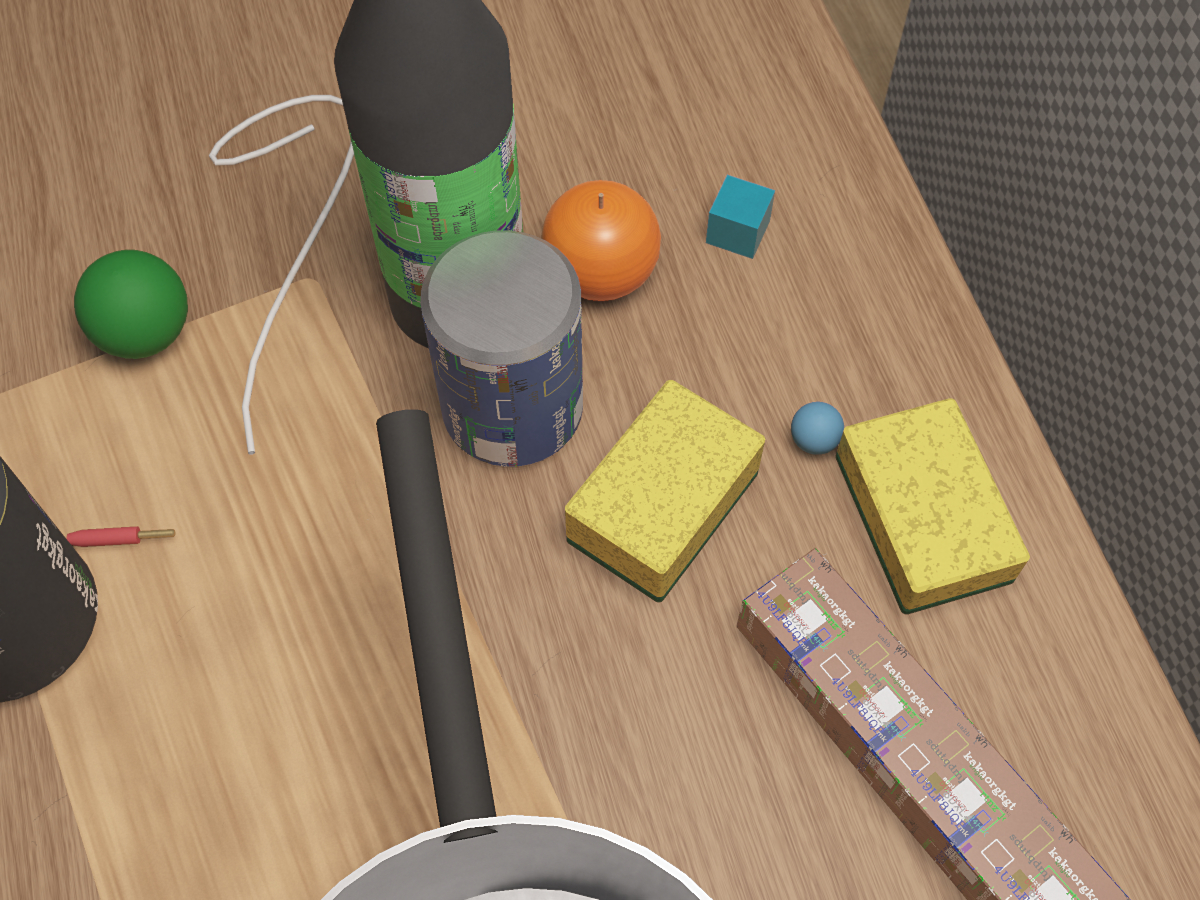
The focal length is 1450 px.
Operator: Depth of the ball seen at (817,428) from the viewer? Give it in mm.
Robot: 727
Operator: Determine whether the sponge seen at (663,490) is located at a distance greater than 1000 mm from the camera. Answer yes or no.
Robot: no
Operator: The cube seen at (739,216) or the can seen at (505,346): which one is farther away from the camera?
Robot: cube
Operator: Depth to the spot at pixel (88,627), please. Give it in mm.
Robot: 691
Operator: The spot at pixel (1169,175) and the spot at pixel (942,525): which of them is farther from the lens?
Robot: spot at pixel (1169,175)
Operator: What's the z-distance of the spot at pixel (832,709) from the camera? Give it in mm.
Robot: 653
